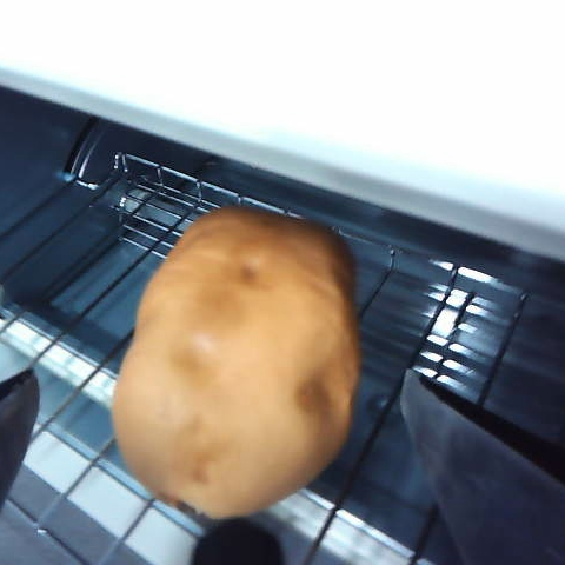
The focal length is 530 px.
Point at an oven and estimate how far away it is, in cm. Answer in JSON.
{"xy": [376, 106], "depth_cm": 7.5}
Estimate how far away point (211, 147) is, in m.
0.095
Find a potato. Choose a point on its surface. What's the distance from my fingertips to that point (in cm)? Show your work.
Where the fingertips would meet: at (230, 383), depth ≈ 13.4 cm
Potato: at (239, 358), depth ≈ 12.0 cm
Ahead = object depth − fingertip depth = 12.0 − 13.4 = -1.4 cm
Right of the fingertips ≈ 0.2 cm
Down from the fingertips ≈ -0.8 cm
Distance = √(ahead² + right² + down²) = √((-1.4)² + 0.2² + (-0.8)²) = 1.6 cm
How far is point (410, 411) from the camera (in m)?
0.103
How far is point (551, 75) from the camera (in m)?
0.064
